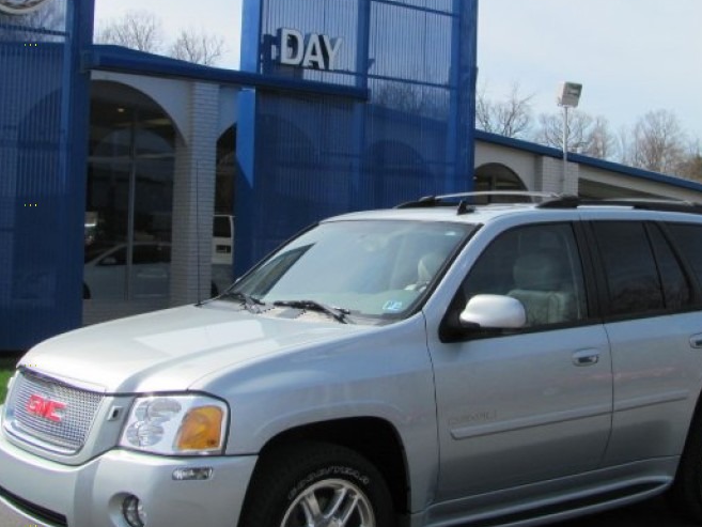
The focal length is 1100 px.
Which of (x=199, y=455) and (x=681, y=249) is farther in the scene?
(x=681, y=249)

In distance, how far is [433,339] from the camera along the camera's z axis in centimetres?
505

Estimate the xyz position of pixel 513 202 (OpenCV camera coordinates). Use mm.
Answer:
(1006, -378, 6792)

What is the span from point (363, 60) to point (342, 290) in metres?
9.99

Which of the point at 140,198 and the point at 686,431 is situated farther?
the point at 140,198

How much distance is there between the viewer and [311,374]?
460cm

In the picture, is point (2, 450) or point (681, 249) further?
point (681, 249)

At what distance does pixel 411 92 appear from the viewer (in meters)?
15.7

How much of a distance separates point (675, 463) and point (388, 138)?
9.74 m

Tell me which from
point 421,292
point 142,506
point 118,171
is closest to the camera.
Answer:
point 142,506

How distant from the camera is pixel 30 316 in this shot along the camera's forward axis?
1264 centimetres

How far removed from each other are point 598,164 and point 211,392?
785 inches

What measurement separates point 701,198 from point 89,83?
62.0ft

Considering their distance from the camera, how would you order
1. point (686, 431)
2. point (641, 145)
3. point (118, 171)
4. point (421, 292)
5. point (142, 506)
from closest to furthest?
1. point (142, 506)
2. point (421, 292)
3. point (686, 431)
4. point (118, 171)
5. point (641, 145)

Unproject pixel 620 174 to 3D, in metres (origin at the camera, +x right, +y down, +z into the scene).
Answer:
(5.90, -1.95, 24.01)

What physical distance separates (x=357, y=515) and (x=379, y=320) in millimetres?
892

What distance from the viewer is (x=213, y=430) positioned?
14.2 ft

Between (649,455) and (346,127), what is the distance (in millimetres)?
9502

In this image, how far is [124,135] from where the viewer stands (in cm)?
1837

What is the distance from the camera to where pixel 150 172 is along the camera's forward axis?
735 inches

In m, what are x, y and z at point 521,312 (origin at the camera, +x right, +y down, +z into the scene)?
(0.78, 0.22, 5.02)

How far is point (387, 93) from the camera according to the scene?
1545cm

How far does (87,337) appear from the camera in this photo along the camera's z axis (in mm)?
5322
